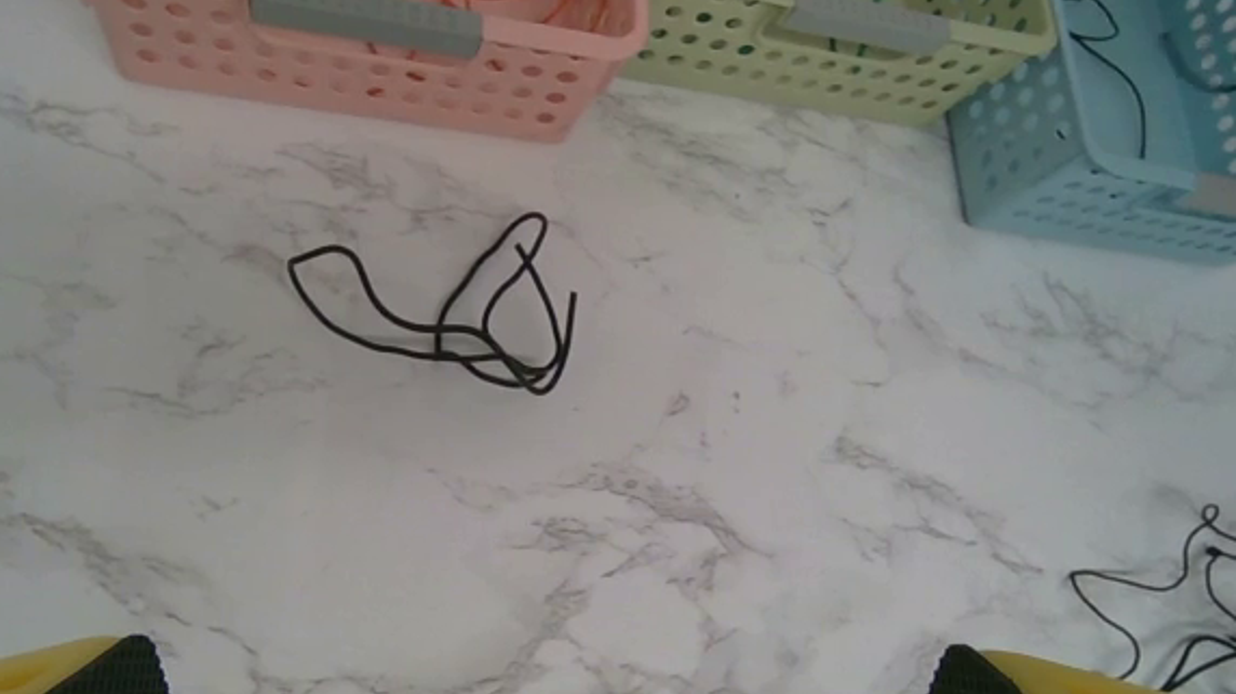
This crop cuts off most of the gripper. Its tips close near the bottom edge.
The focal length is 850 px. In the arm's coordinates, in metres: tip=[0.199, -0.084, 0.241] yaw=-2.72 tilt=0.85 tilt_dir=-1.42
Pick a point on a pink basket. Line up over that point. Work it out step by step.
Pink basket: at (178, 20)
Spot straight below the gripper: (361, 688)
Error right in the image ≈ -0.088 m
Error up in the image ≈ 0.230 m
Image right, in the arm's axes = (cos(yaw), sin(yaw)) = (cos(-2.72), sin(-2.72)) = (-0.912, -0.409)
Image up, in the arm's axes = (-sin(yaw), cos(yaw)) = (0.409, -0.912)
Move = error right × image right + error up × image up = -0.088 × (-0.912, -0.409) + 0.230 × (0.409, -0.912) = (0.174, -0.174) m
Target = tip + move = (0.199, -0.084) + (0.174, -0.174) = (0.373, -0.258) m
Distance to move = √(0.174² + (-0.174)²) = 0.246 m
Lined up to begin with (within 0.02 m)? 0.246 ≥ 0.02, so no
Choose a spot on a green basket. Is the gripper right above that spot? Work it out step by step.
Green basket: at (748, 20)
Spot straight below the gripper: (361, 688)
Error right in the image ≈ 0.141 m
Error up in the image ≈ 0.286 m
Image right, in the arm's axes = (cos(yaw), sin(yaw)) = (cos(-2.72), sin(-2.72)) = (-0.912, -0.409)
Image up, in the arm's axes = (-sin(yaw), cos(yaw)) = (0.409, -0.912)
Move = error right × image right + error up × image up = 0.141 × (-0.912, -0.409) + 0.286 × (0.409, -0.912) = (-0.012, -0.319) m
Target = tip + move = (0.199, -0.084) + (-0.012, -0.319) = (0.187, -0.403) m
Distance to move = √((-0.012)² + (-0.319)²) = 0.319 m
Lined up (within 0.02 m)? 0.319 ≥ 0.02, so no
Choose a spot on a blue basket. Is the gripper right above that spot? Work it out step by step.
Blue basket: at (1046, 139)
Spot straight below the gripper: (361, 688)
Error right in the image ≈ 0.296 m
Error up in the image ≈ 0.254 m
Image right, in the arm's axes = (cos(yaw), sin(yaw)) = (cos(-2.72), sin(-2.72)) = (-0.912, -0.409)
Image up, in the arm's axes = (-sin(yaw), cos(yaw)) = (0.409, -0.912)
Move = error right × image right + error up × image up = 0.296 × (-0.912, -0.409) + 0.254 × (0.409, -0.912) = (-0.166, -0.353) m
Target = tip + move = (0.199, -0.084) + (-0.166, -0.353) = (0.033, -0.437) m
Distance to move = √((-0.166)² + (-0.353)²) = 0.390 m
Lined up (within 0.02 m)? 0.390 ≥ 0.02, so no
